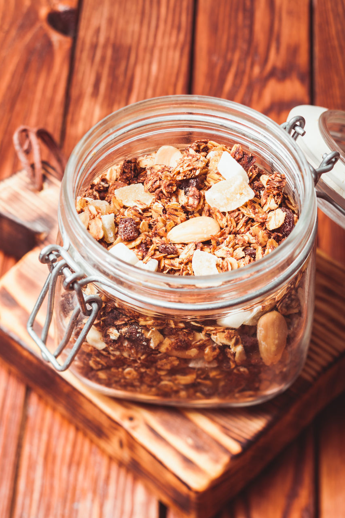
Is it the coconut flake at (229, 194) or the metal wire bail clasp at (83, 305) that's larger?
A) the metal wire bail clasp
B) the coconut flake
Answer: A)
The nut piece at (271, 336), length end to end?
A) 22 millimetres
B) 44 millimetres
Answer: A)
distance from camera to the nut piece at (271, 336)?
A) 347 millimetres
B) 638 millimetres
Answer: A)
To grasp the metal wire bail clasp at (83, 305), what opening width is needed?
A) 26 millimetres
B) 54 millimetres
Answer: A)
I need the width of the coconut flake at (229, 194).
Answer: 13 millimetres
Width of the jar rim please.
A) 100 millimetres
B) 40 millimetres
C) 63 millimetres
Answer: A)
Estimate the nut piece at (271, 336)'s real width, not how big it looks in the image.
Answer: 12 millimetres
